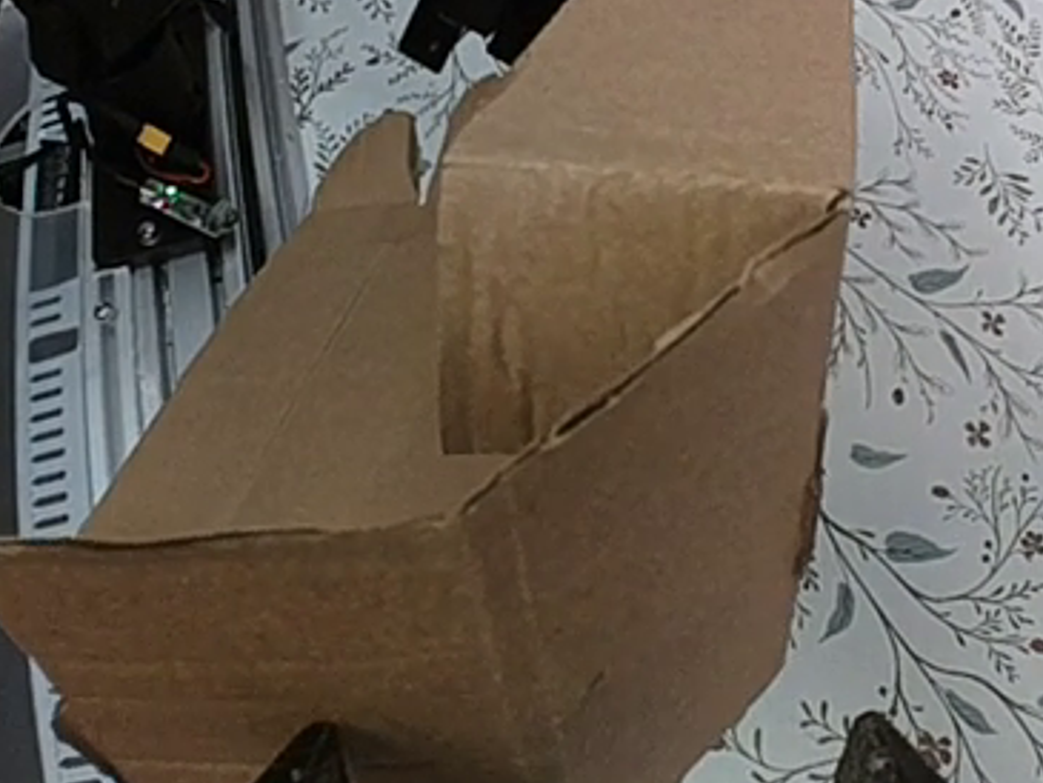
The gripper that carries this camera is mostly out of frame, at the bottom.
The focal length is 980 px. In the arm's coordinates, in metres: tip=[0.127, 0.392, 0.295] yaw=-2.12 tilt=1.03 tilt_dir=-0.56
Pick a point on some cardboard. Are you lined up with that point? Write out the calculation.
Cardboard: pixel (475, 550)
Going straight down, the gripper lands at: (589, 774)
Gap right in the image ≈ -0.010 m
Gap up in the image ≈ 0.016 m
Image right, in the arm's axes = (cos(yaw), sin(yaw)) = (cos(-2.12), sin(-2.12)) = (-0.522, -0.853)
Image up, in the arm's axes = (-sin(yaw), cos(yaw)) = (0.853, -0.522)
Move = gap right × image right + gap up × image up = -0.010 × (-0.522, -0.853) + 0.016 × (0.853, -0.522) = (0.019, 0.000) m
New position = tip + move = (0.127, 0.392) + (0.019, 0.000) = (0.146, 0.392) m
Distance to move = √(0.019² + 0.000²) = 0.019 m
Lined up (within 0.02 m)? 0.019 < 0.02, so yes
